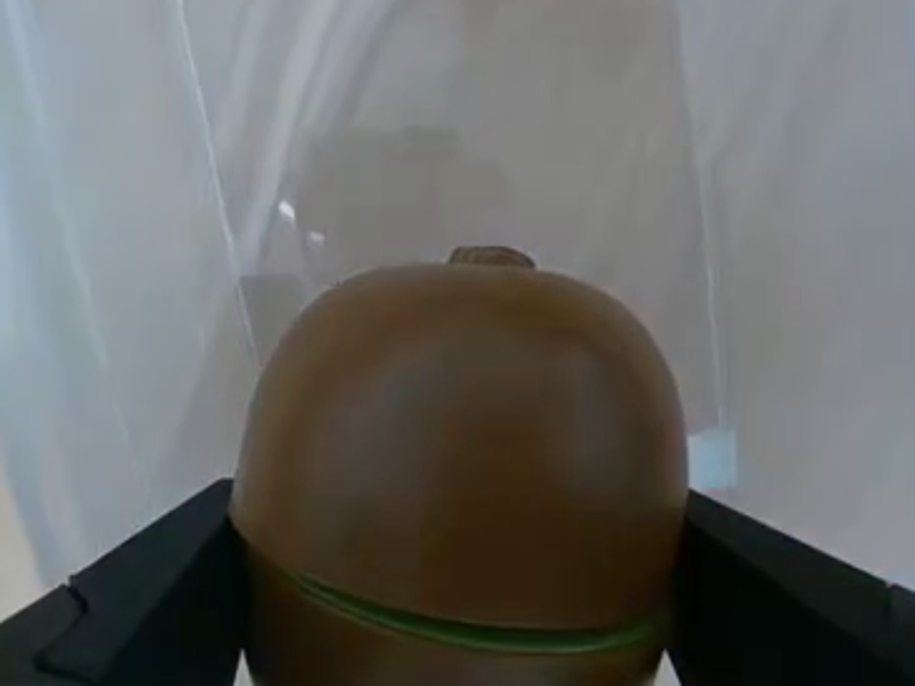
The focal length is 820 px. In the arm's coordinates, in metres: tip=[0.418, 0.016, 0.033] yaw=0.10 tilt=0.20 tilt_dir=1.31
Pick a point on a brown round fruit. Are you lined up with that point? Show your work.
Brown round fruit: pixel (461, 528)
Going straight down, the gripper lands at: (461, 526)
Gap right in the picture: about -0.004 m
Gap up in the picture: about 0.009 m
Picture right, in the arm's axes = (cos(yaw), sin(yaw)) = (cos(0.10), sin(0.10)) = (0.995, 0.100)
Picture up, in the arm's axes = (-sin(yaw), cos(yaw)) = (-0.100, 0.995)
Move = gap right * picture right + gap up * picture up = -0.004 * (0.995, 0.100) + 0.009 * (-0.100, 0.995) = (-0.005, 0.009) m
New position = tip + move = (0.418, 0.016) + (-0.005, 0.009) = (0.413, 0.025) m
Distance to move = sqrt((-0.005)^2 + 0.009^2) = 0.010 m
Lined up (within 0.02 m)? 0.010 < 0.02, so yes
